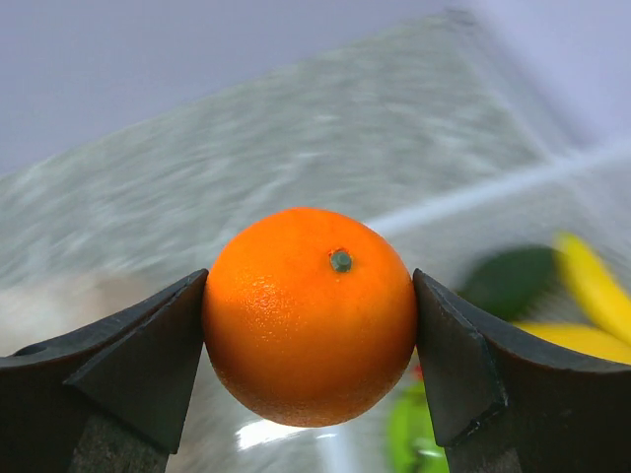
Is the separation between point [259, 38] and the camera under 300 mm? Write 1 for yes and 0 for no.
0
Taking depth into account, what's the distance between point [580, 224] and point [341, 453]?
Roughly 281 mm.
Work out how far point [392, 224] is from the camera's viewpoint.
Somewhere near 302 mm.
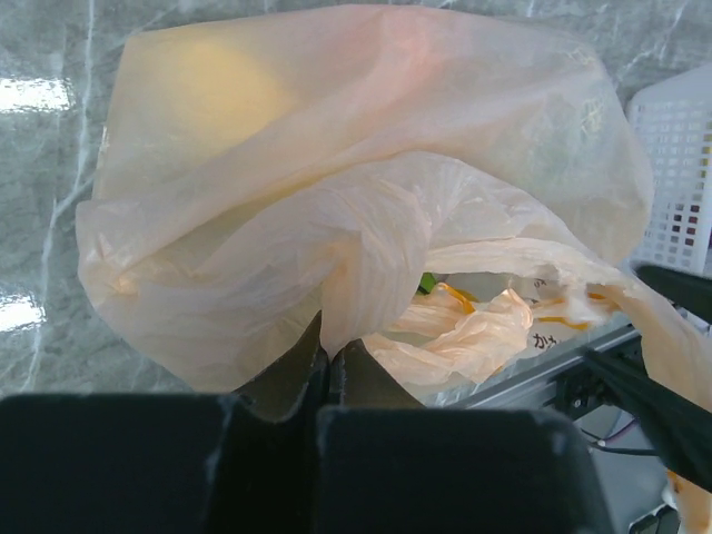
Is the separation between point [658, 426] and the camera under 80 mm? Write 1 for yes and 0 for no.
0
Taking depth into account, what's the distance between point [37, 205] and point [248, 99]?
Roughly 123 mm.
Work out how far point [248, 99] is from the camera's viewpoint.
Somewhere near 249 mm.
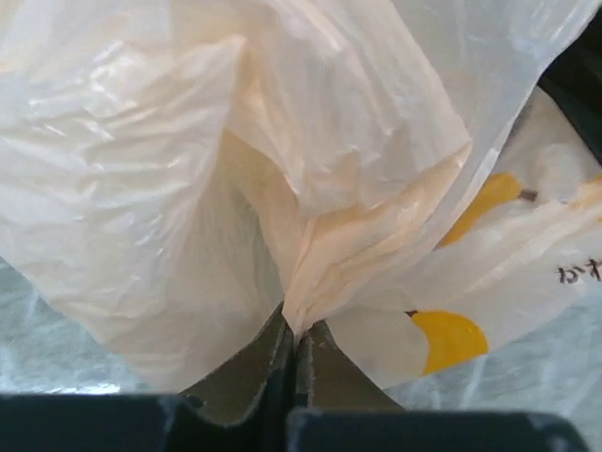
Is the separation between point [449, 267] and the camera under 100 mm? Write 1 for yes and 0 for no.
0
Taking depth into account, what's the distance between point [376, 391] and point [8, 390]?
Roughly 234 mm.
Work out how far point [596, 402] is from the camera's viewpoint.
Somewhere near 318 mm.
